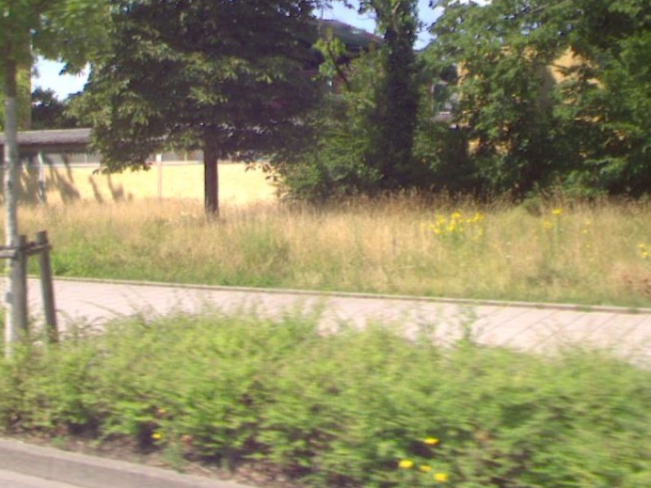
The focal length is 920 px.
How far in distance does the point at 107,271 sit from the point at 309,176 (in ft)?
45.1

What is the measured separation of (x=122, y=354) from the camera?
5.68m

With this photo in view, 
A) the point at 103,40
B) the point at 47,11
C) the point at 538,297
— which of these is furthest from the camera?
the point at 538,297

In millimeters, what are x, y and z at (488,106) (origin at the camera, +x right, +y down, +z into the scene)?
(3934, -3216, 22740)

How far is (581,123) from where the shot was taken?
74.7ft

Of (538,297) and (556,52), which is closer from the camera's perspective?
(538,297)

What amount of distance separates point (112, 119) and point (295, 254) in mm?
6997

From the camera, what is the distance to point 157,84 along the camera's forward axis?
1842 cm

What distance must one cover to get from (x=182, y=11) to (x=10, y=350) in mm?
15905

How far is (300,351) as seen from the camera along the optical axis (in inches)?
230

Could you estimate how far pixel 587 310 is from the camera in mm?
10067

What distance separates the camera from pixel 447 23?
22.7 metres

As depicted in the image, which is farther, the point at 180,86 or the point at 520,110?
the point at 520,110

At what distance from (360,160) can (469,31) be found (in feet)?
16.5

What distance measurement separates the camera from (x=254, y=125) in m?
19.2

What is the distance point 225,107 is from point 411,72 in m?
7.00

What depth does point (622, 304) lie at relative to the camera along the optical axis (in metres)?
10.3

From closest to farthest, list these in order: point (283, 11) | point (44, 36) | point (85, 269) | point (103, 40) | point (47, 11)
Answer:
1. point (44, 36)
2. point (47, 11)
3. point (103, 40)
4. point (85, 269)
5. point (283, 11)

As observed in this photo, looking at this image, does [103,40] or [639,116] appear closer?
[103,40]

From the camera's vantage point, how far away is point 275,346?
562cm

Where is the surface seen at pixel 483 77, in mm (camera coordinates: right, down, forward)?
(3964, -4103, 23771)

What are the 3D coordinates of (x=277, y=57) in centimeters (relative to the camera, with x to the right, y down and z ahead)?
(-102, -368, 1879)

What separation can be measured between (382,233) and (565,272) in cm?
342
